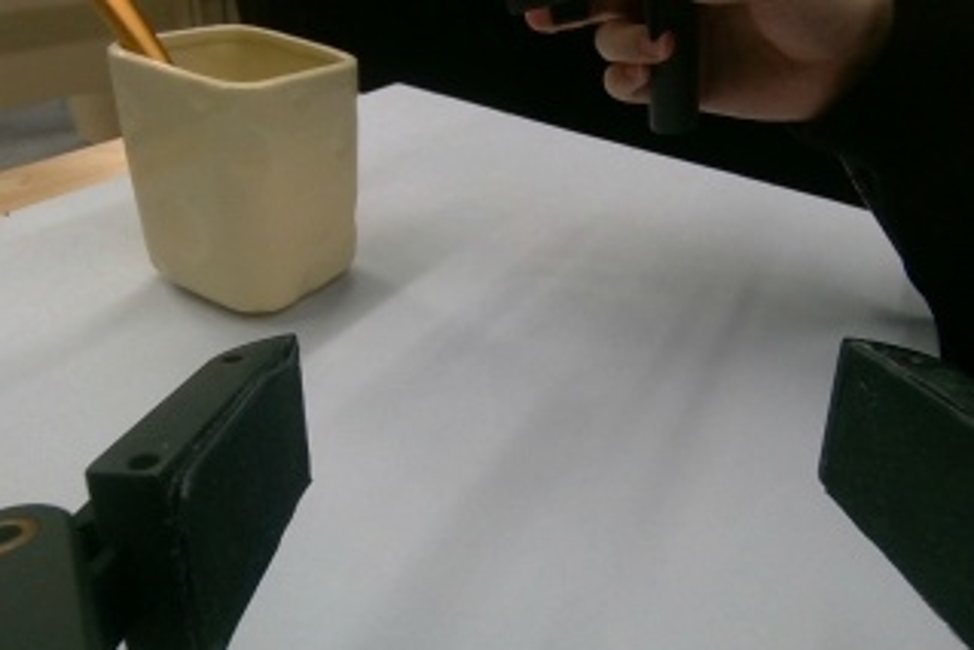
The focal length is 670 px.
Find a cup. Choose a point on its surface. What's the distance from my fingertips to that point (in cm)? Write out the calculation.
Where the fingertips would meet: pixel (556, 378), depth ≈ 11.2 cm
Cup: pixel (239, 117), depth ≈ 25.8 cm
Ahead = object depth − fingertip depth = 25.8 − 11.2 = 14.6 cm
Right of the fingertips ≈ -11.1 cm
Down from the fingertips ≈ -9.9 cm
Straight-line distance = √(ahead² + right² + down²) = √(14.6² + (-11.1)² + (-9.9)²) = 20.8 cm
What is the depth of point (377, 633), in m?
0.204
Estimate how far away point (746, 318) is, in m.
0.377
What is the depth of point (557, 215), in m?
0.456
